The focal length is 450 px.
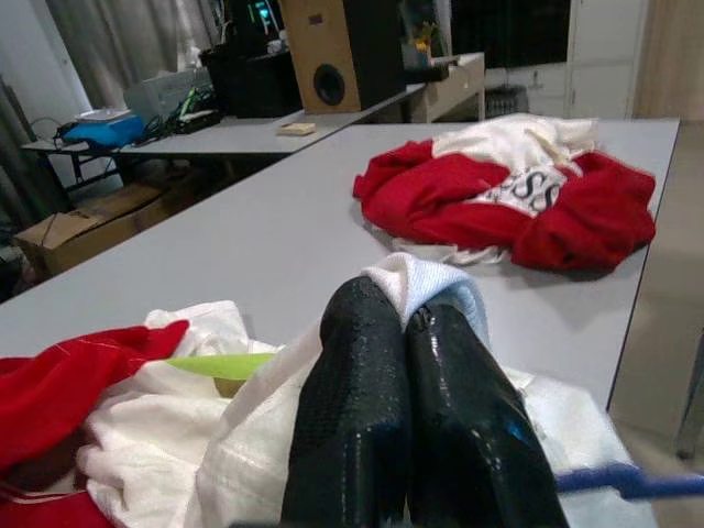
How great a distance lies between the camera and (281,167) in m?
0.926

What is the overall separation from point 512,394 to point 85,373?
31.7 centimetres

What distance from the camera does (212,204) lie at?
822 millimetres

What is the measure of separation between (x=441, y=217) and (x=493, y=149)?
236mm

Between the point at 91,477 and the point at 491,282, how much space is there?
1.210 feet

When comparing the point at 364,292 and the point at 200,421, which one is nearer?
the point at 364,292

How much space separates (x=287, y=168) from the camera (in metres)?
0.911

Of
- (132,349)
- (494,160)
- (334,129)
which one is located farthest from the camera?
(334,129)

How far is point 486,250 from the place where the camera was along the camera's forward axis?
1.581ft

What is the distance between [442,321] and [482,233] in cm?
42.2

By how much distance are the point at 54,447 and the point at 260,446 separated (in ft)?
0.925

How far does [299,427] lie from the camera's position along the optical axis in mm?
62

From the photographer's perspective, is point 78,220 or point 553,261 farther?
point 78,220

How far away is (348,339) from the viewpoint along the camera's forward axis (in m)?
0.070

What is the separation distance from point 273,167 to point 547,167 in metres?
0.596

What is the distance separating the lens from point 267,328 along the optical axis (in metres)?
0.458

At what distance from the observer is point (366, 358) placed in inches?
2.58

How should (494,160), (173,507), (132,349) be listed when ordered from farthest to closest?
(494,160), (132,349), (173,507)

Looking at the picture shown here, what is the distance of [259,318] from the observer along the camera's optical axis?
1.561 ft

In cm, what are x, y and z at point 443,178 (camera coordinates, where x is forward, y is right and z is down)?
(57.9, 11.4, -11.2)

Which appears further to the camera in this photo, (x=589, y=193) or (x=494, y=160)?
(x=494, y=160)

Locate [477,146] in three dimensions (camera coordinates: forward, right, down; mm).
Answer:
(696, 191, -185)

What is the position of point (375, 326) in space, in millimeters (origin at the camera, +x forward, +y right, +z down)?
(73, 3, 10)
